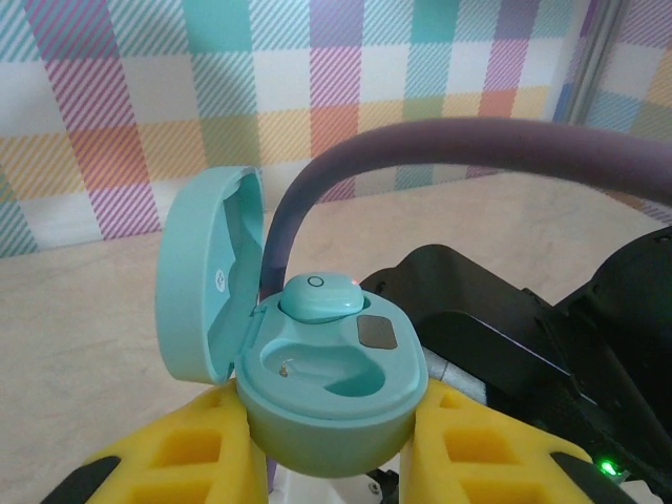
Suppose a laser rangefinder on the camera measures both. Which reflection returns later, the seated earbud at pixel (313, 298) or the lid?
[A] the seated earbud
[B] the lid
A
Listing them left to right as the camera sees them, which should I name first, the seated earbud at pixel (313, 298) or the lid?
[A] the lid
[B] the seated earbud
A
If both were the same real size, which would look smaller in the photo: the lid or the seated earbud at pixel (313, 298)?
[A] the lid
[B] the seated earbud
B
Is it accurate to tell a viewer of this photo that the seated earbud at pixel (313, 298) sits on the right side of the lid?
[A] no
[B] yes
B
